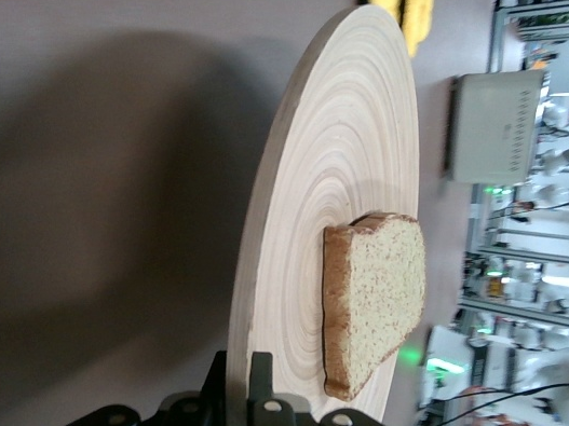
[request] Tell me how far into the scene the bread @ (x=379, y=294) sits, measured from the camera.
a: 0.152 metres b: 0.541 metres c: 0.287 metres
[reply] c
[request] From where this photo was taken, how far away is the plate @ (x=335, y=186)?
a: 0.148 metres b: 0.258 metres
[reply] b
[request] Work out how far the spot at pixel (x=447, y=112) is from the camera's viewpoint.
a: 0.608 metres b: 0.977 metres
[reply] b
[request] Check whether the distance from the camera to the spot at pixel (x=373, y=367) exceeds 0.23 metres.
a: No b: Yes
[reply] b
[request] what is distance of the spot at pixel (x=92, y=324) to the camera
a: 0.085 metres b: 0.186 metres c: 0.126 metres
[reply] b
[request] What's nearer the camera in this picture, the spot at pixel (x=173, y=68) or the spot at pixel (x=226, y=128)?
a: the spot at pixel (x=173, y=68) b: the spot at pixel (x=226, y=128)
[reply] a
